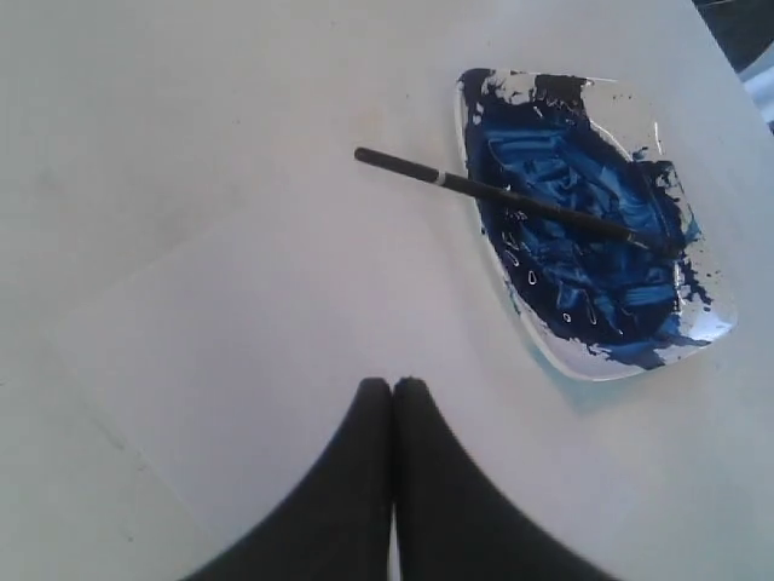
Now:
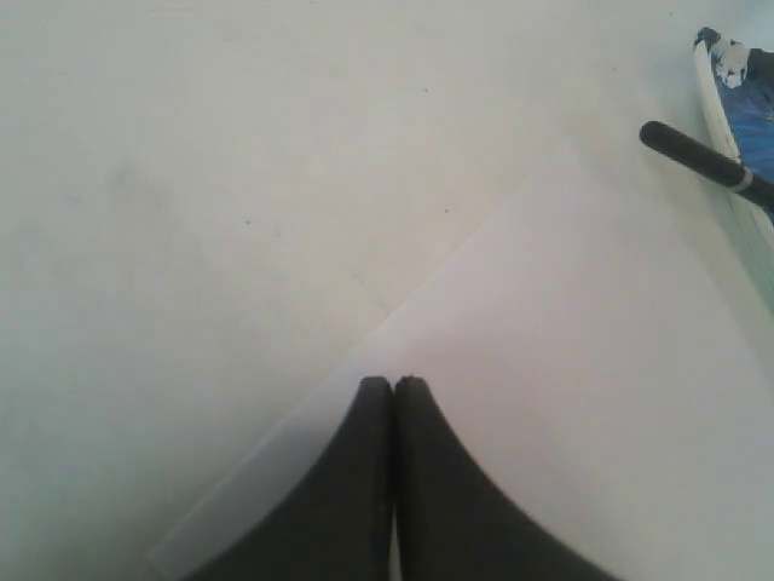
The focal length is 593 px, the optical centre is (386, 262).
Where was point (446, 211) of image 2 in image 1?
[229, 193]
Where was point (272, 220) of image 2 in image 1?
[116, 197]
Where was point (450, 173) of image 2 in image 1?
[238, 171]
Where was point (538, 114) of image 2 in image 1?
[322, 131]
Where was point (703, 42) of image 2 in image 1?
[461, 82]
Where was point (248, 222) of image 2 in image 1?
[103, 198]
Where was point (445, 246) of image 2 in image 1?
[222, 212]
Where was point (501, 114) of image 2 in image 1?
[290, 133]
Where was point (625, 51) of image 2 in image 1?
[425, 79]
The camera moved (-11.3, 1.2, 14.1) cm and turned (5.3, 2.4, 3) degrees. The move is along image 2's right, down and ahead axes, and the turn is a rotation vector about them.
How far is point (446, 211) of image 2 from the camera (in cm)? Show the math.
In image 1: (229, 193)
Lens distortion: small
Corrected for the turn = (229, 193) rotated by (-5.3, -2.4, -3) degrees = (201, 257)
Parallax in x = 201 − 446 = -245 px
Pixels from centre = 201 − 386 = -185 px
Depth = (focal length × move right − pixels from centre × move ahead) ÷ parallax = (593 × (-11.3) − (-185) × 14.1) ÷ (-245) = (-6700.9 − (-2608.5)) ÷ (-245) = -4092.4 ÷ (-245) = 16.7 cm
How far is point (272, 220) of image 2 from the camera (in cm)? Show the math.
In image 1: (116, 197)
Lens distortion: small
Corrected for the turn = (116, 197) rotated by (-5.3, -2.4, -3) degrees = (85, 266)
Parallax in x = 85 − 272 = -187 px
Pixels from centre = 85 − 386 = -301 px
Depth = (focal length × move right − pixels from centre × move ahead) ÷ parallax = (593 × (-11.3) − (-301) × 14.1) ÷ (-187) = (-6700.9 − (-4244.1)) ÷ (-187) = -2456.8 ÷ (-187) = 13.1 cm
